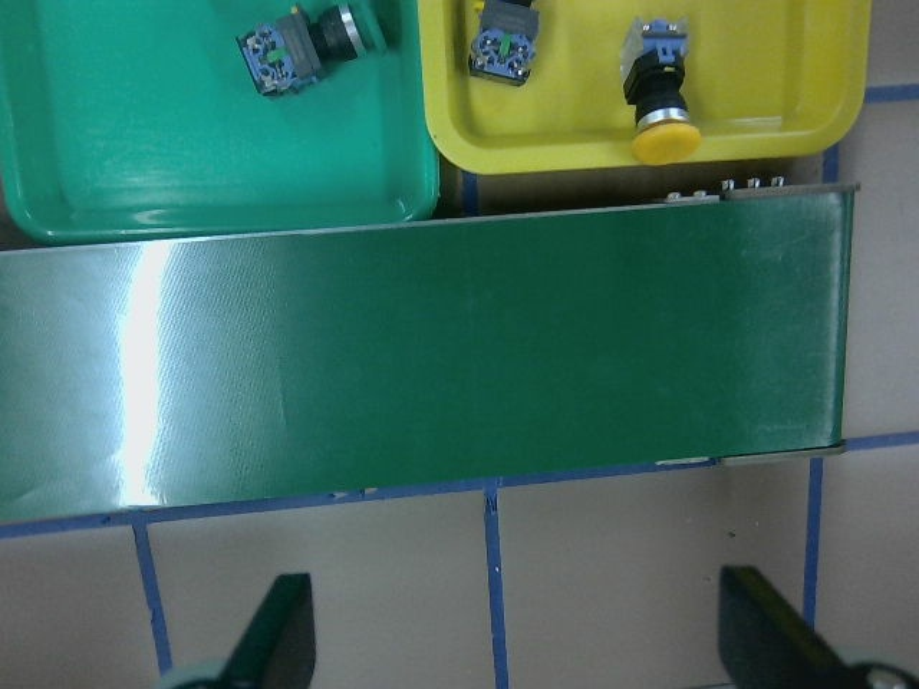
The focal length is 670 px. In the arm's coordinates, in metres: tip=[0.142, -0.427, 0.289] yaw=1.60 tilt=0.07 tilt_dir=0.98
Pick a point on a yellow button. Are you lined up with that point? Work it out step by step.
Yellow button: at (668, 142)
Going straight down, the gripper lands at: (462, 387)
Error right in the picture ≈ 0.119 m
Error up in the picture ≈ 0.136 m
Picture right, in the arm's axes = (cos(yaw), sin(yaw)) = (cos(1.60), sin(1.60)) = (-0.029, 1.000)
Picture up, in the arm's axes = (-sin(yaw), cos(yaw)) = (-1.000, -0.029)
Move = error right × picture right + error up × picture up = 0.119 × (-0.029, 1.000) + 0.136 × (-1.000, -0.029) = (-0.139, 0.115) m
Target = tip + move = (0.142, -0.427) + (-0.139, 0.115) = (0.003, -0.312) m
Length of the move = √((-0.139)² + 0.115²) = 0.180 m
Lined up (within 0.02 m)? 0.180 ≥ 0.02, so no
